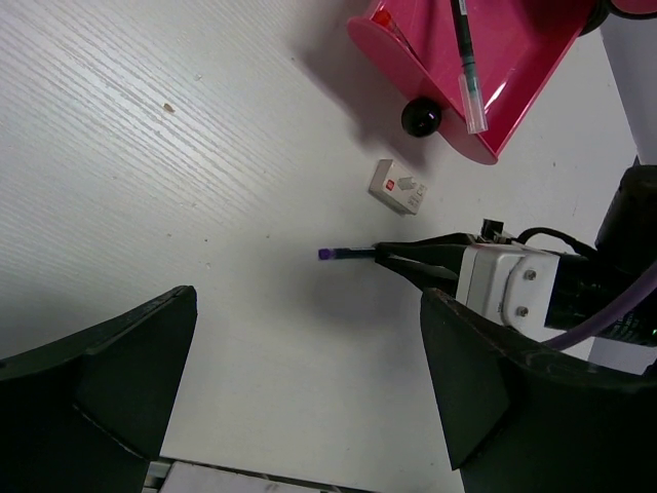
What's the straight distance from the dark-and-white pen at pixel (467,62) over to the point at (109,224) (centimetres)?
It's about 26.7 centimetres.
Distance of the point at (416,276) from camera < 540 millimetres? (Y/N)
Y
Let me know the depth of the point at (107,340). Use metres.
About 0.092 metres from the camera.
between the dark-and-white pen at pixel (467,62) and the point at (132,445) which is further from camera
The dark-and-white pen at pixel (467,62) is further.
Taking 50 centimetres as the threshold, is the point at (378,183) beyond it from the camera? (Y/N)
N
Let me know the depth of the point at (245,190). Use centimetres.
Approximately 28.9 centimetres.
